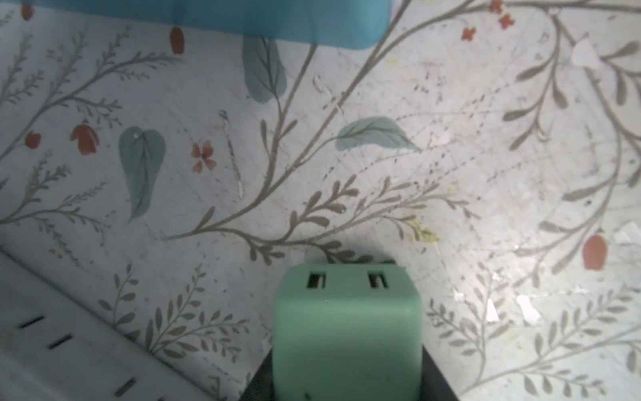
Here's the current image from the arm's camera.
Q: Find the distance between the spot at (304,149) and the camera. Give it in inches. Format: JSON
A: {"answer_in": 3.7}
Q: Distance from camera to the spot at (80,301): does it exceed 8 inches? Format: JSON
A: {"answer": false}
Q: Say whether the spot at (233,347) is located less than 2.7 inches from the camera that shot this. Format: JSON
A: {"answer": false}
